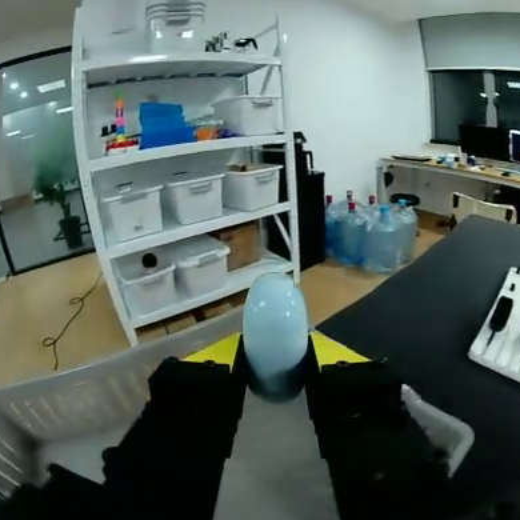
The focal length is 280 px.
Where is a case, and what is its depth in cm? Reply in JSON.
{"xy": [275, 331], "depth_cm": 9.5}
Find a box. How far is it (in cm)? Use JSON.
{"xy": [75, 418], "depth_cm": 17.4}
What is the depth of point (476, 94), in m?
2.241
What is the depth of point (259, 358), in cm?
9.3
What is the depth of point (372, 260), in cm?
192.3
